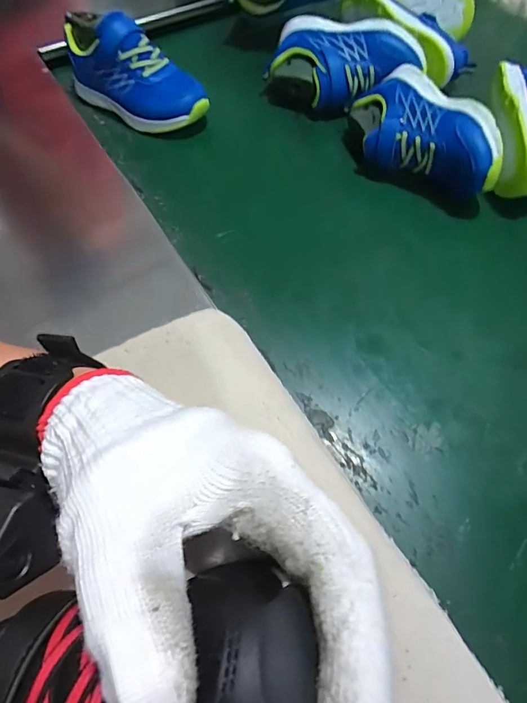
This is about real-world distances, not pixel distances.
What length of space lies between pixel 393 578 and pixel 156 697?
189 millimetres

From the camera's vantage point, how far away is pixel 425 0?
553 millimetres

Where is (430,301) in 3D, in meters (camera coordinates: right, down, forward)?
(0.154, -0.046, 0.392)

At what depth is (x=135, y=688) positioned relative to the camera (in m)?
0.095

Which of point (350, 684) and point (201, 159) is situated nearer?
point (350, 684)

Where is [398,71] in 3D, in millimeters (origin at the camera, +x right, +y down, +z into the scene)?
(144, -299, 454)

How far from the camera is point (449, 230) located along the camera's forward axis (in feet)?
1.411

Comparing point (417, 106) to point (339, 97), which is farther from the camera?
point (339, 97)

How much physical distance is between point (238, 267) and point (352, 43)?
0.299 meters

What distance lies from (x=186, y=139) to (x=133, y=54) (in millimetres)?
95

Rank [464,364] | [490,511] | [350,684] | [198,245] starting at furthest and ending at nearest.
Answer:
[198,245]
[464,364]
[490,511]
[350,684]

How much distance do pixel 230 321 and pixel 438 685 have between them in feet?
0.810

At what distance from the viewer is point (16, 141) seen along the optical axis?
2.382ft

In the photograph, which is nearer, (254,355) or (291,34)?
(254,355)

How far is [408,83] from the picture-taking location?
440 mm

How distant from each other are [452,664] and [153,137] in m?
0.535

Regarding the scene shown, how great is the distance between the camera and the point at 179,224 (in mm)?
423

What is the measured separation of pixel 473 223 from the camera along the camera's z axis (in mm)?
429

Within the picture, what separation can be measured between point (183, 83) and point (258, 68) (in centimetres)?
13.1

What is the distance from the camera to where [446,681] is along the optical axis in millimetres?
217

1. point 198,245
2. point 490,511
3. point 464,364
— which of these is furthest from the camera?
point 198,245

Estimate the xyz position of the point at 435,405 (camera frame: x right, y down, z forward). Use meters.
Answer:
(0.134, 0.042, 0.332)

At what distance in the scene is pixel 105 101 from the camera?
0.495 metres
